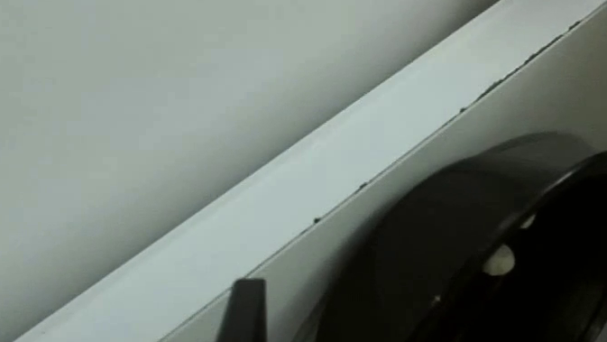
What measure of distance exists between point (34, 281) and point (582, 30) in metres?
0.248

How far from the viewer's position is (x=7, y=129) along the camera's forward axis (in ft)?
0.680

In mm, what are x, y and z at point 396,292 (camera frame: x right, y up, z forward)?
(32, -42, 225)

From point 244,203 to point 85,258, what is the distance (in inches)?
2.47

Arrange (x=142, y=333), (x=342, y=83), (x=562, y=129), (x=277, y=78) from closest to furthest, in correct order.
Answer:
(x=142, y=333), (x=277, y=78), (x=342, y=83), (x=562, y=129)

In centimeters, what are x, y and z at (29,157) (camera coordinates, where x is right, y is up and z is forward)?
(-8.8, 0.4, 21.5)

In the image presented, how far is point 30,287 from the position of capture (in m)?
0.236

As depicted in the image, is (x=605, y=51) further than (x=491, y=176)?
Yes

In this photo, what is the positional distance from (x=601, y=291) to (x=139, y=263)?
0.214 m

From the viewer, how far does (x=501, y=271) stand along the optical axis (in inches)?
12.09

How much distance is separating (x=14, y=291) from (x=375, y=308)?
0.419ft

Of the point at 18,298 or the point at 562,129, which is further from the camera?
the point at 562,129

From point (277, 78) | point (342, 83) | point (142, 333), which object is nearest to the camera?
point (142, 333)

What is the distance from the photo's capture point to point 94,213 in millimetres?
240

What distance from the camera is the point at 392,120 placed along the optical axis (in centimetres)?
26.6

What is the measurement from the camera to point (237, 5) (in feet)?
0.790

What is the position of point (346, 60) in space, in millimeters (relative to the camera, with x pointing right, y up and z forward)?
(19, 47, 287)

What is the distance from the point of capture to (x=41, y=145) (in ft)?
0.710

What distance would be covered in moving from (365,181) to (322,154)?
0.078ft

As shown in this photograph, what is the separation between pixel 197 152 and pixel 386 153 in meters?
0.072

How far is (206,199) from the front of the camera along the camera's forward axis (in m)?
0.272

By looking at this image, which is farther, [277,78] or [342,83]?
[342,83]

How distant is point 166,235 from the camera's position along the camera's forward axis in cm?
26.5
